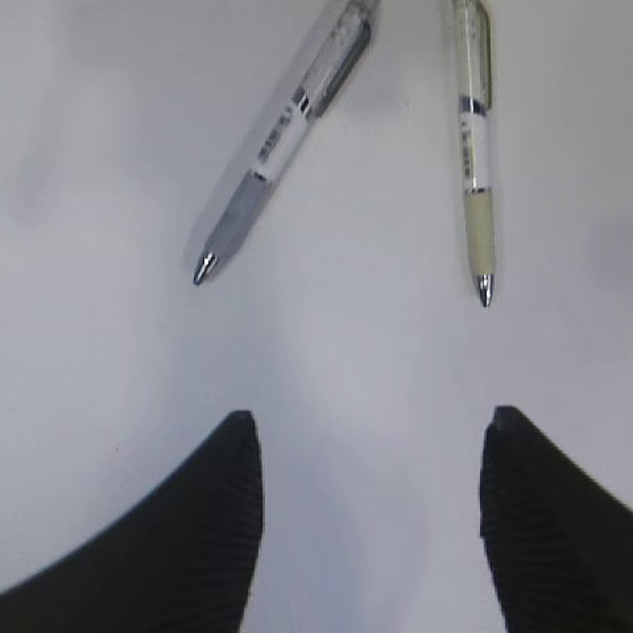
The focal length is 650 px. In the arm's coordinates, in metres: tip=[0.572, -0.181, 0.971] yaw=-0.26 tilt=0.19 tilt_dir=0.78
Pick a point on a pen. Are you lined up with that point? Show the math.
Pen: pixel (348, 40)
Where the gripper would land: (323, 246)
Offset right in the image: about 0.012 m
Offset up in the image: about 0.087 m
Image right, in the arm's axes = (cos(yaw), sin(yaw)) = (cos(-0.26), sin(-0.26)) = (0.966, -0.257)
Image up, in the arm's axes = (-sin(yaw), cos(yaw)) = (0.257, 0.966)
Move = offset right * image right + offset up * image up = 0.012 * (0.966, -0.257) + 0.087 * (0.257, 0.966) = (0.034, 0.081) m
Goal = tip + move = (0.572, -0.181) + (0.034, 0.081) = (0.606, -0.100) m
Distance to move = sqrt(0.034^2 + 0.081^2) = 0.088 m
Lined up (within 0.02 m)? 0.088 >= 0.02, so no
